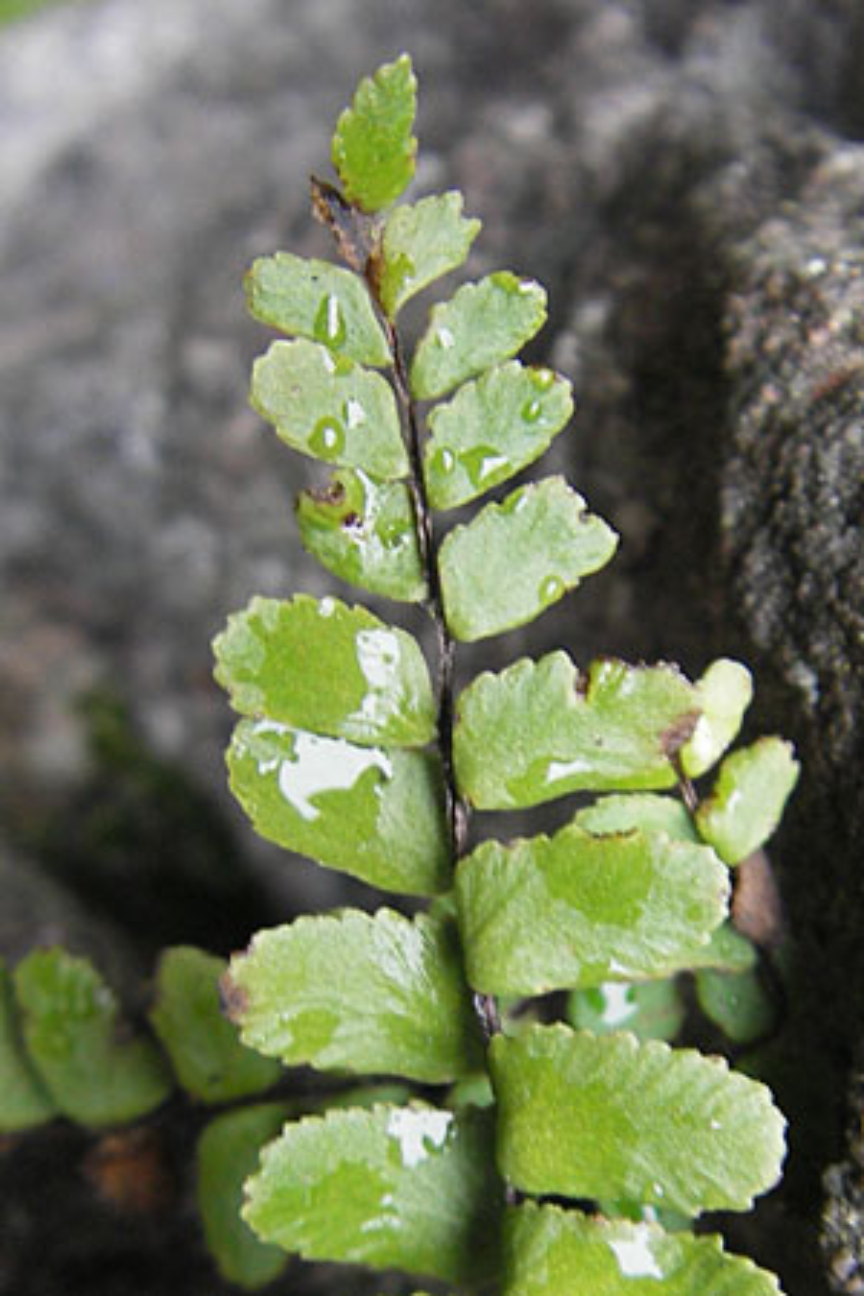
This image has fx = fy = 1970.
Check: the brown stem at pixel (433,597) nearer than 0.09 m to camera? Yes.
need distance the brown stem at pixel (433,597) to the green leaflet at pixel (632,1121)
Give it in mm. The distance is about 16 mm.
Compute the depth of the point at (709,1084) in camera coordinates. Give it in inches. I'd say 2.1 in.
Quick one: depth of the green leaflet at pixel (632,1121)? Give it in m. About 0.053 m from the camera.
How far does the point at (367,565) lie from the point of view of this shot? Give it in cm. Somewhere near 5.6 cm.
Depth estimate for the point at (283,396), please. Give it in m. Maybe 0.055 m.
